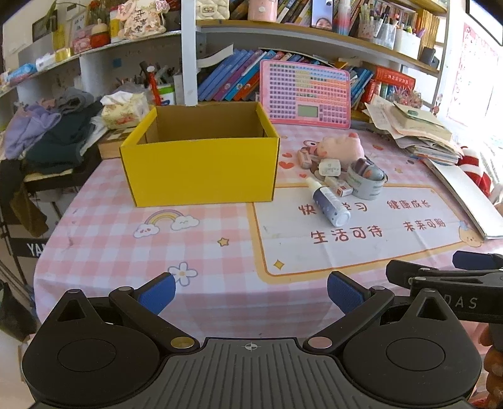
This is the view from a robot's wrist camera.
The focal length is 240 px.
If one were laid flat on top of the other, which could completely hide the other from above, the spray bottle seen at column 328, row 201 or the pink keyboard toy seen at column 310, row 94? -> The pink keyboard toy.
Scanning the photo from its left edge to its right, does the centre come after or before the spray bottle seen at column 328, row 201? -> Before.
